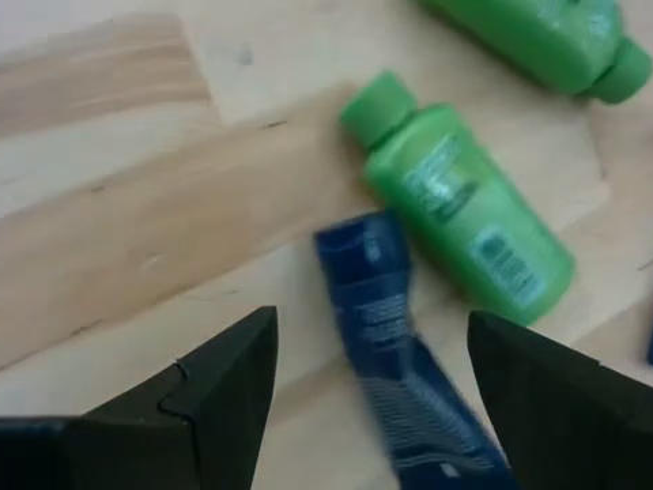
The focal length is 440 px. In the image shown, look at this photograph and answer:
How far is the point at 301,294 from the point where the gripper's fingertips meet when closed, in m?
0.05

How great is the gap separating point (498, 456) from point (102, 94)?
16.7cm

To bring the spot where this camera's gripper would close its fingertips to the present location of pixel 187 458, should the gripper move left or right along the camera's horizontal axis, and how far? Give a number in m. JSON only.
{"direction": "left", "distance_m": 0.030}

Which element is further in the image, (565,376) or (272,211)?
(272,211)

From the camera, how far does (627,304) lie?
191 mm

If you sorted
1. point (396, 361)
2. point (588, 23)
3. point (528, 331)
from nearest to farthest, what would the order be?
1. point (528, 331)
2. point (396, 361)
3. point (588, 23)

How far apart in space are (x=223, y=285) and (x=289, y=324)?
2.6 cm

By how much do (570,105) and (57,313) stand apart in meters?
0.21

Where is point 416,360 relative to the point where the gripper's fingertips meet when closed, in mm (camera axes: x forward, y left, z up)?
(26, -16, -16)

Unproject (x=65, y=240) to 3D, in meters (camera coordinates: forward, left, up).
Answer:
(0.135, 0.080, 0.001)

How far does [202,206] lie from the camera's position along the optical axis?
14.5 cm

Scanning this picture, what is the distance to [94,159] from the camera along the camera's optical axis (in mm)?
137

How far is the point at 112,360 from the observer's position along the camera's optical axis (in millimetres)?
138

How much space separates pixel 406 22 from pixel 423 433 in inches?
5.73

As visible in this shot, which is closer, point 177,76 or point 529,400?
point 529,400

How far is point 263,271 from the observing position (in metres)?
0.15

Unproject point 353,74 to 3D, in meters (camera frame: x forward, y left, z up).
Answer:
(0.159, -0.010, 0.062)

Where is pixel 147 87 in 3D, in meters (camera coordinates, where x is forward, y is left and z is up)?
(0.142, 0.057, 0.050)

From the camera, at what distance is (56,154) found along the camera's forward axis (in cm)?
13.5

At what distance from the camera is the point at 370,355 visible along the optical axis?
0.436ft

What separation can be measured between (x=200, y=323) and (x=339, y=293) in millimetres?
48

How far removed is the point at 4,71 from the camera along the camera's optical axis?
0.13 meters

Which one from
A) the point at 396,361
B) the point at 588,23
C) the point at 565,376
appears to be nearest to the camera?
the point at 565,376

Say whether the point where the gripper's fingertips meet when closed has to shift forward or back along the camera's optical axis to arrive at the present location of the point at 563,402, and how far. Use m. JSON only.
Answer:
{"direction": "back", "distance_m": 0.041}

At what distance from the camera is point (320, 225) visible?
6.12 inches

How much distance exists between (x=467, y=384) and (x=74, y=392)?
0.14m

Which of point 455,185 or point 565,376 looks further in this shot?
point 455,185
